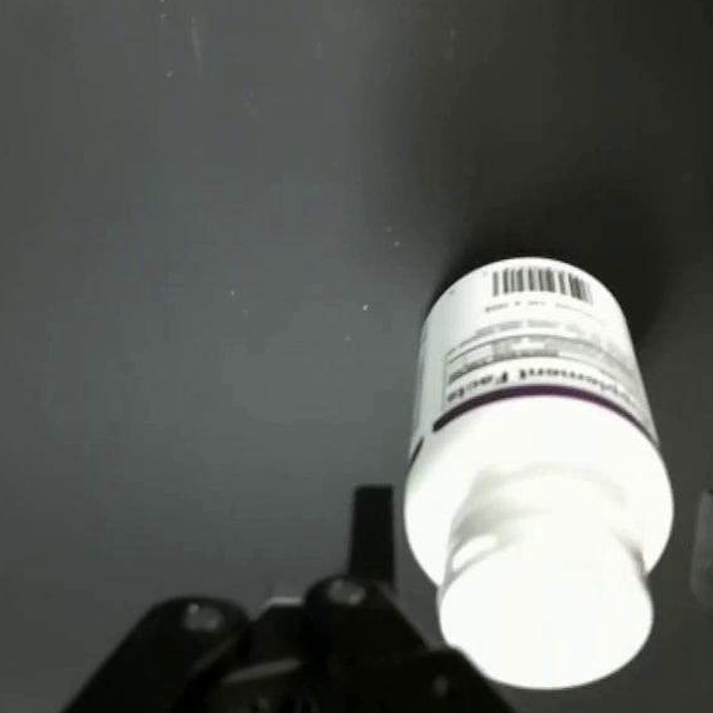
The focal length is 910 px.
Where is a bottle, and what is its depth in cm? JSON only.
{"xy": [535, 483], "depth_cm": 16.5}
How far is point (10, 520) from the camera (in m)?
0.290
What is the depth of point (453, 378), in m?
0.197
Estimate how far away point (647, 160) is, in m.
0.226
